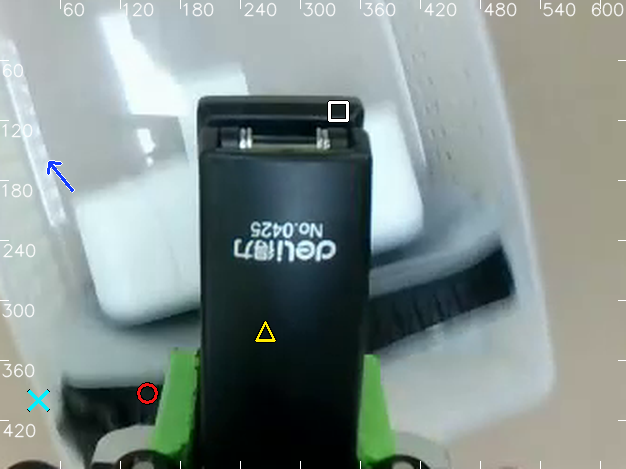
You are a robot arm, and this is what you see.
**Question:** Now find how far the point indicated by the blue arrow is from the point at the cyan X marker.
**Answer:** 12.2 cm

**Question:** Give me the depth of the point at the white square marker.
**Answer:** 12.5 cm

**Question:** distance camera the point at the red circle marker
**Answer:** 22.7 cm

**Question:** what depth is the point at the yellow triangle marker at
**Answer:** 12.3 cm

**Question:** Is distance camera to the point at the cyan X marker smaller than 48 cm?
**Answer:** yes

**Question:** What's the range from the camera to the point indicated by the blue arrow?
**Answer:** 30.5 cm

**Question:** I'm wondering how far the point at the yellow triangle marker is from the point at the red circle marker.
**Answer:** 12.1 cm

